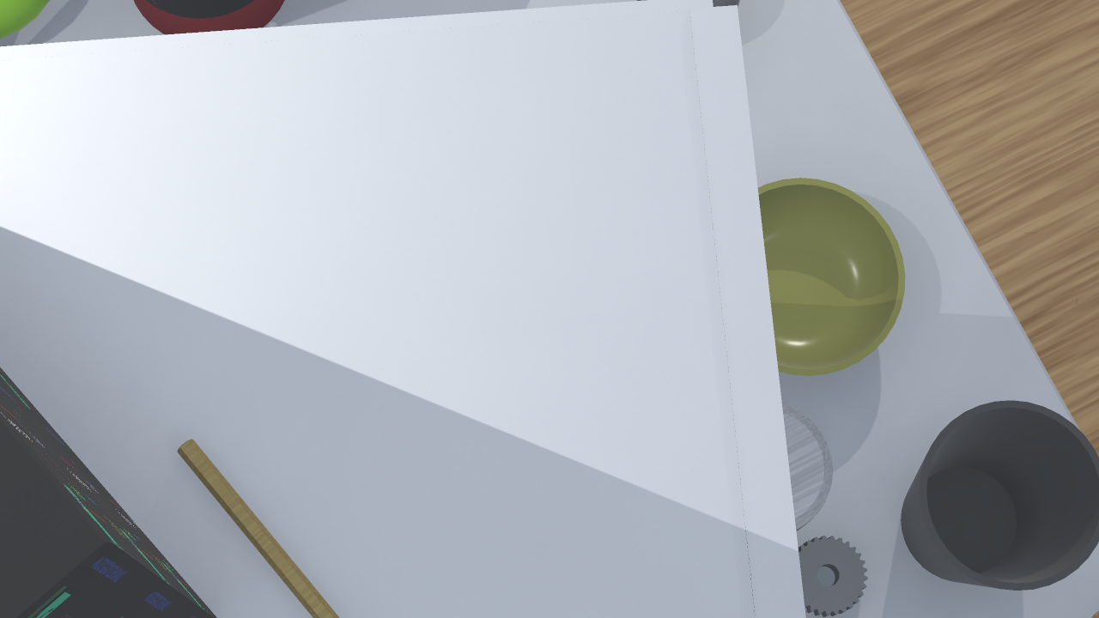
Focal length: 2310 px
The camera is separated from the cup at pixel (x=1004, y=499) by 1025 mm.
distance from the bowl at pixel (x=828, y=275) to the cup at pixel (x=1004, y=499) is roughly 127 mm
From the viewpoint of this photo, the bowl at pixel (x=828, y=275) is 1042 mm away.
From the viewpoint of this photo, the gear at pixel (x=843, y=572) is 1008 mm away.
